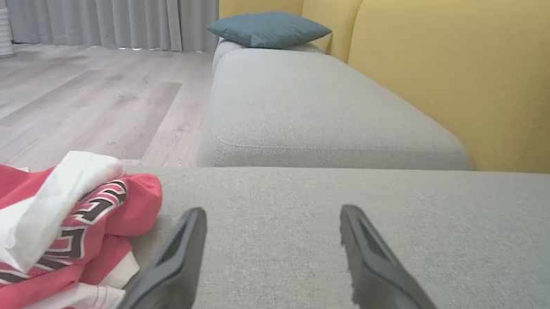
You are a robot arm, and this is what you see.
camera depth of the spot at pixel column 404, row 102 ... 96 cm
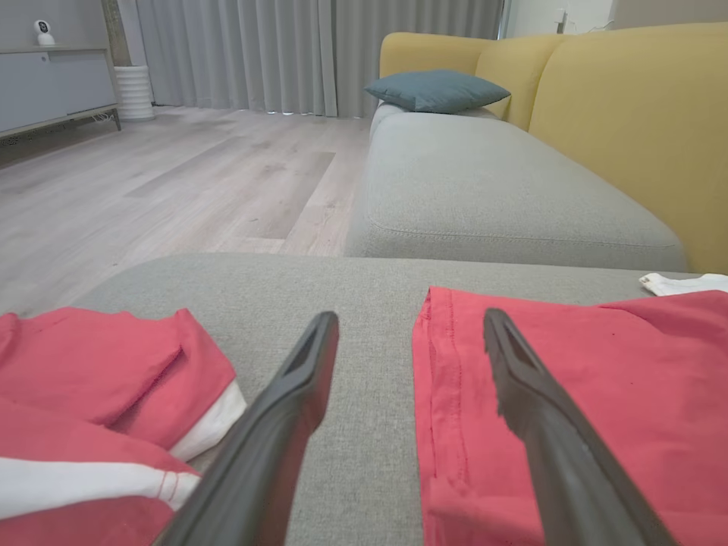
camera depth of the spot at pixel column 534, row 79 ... 141 cm
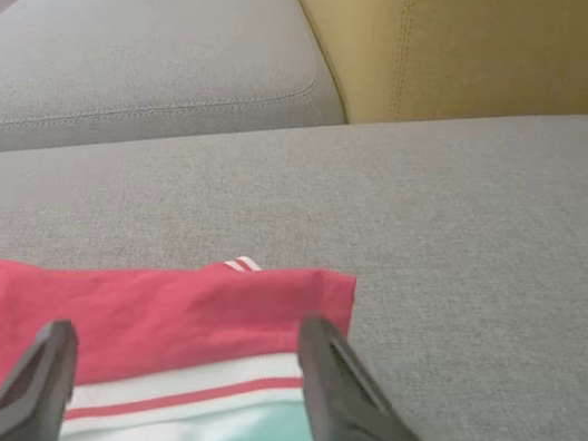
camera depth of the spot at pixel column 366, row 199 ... 34 cm
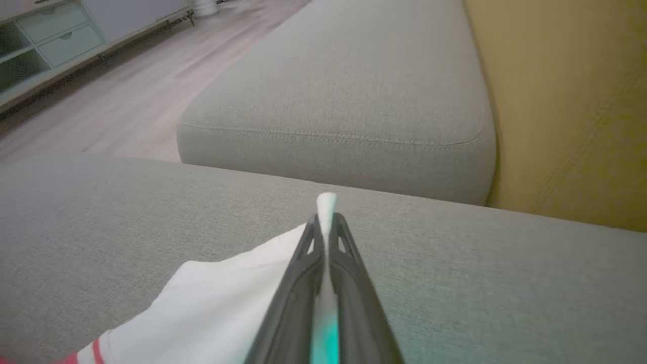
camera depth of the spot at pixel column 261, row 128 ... 40 cm
